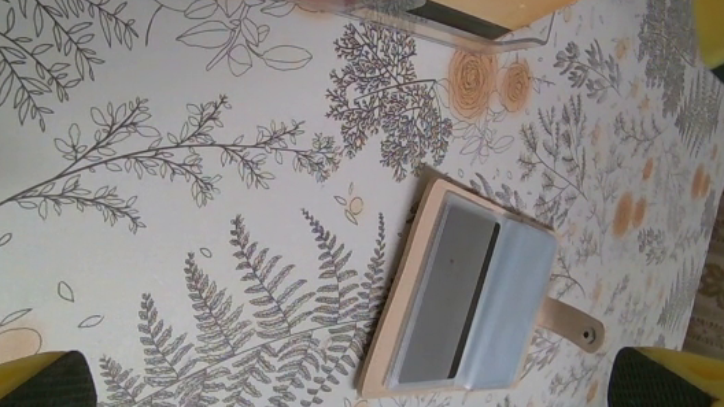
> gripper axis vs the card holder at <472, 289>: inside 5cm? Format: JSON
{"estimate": false}
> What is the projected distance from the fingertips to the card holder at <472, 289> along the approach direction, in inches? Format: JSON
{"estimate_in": 6.0}
